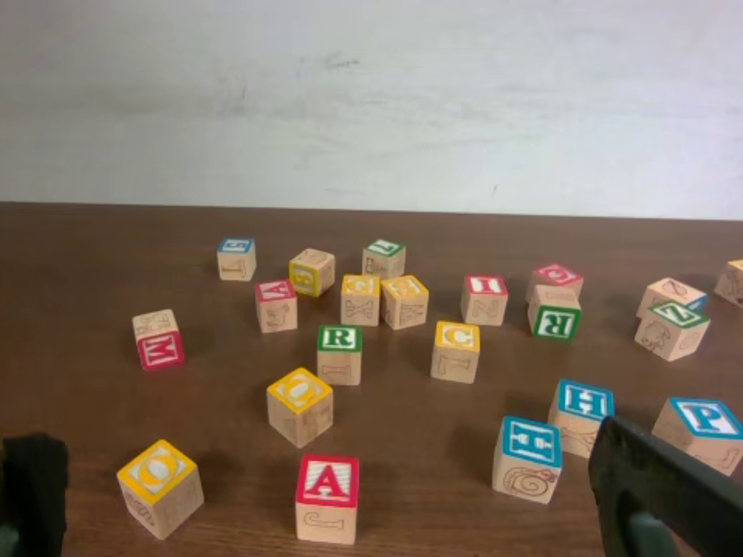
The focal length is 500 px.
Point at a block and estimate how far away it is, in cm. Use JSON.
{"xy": [160, 477], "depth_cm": 25.5}
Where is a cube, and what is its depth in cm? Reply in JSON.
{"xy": [695, 426], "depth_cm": 27.8}
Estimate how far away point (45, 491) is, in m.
0.09
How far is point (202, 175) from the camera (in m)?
0.62
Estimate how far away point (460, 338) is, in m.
0.35
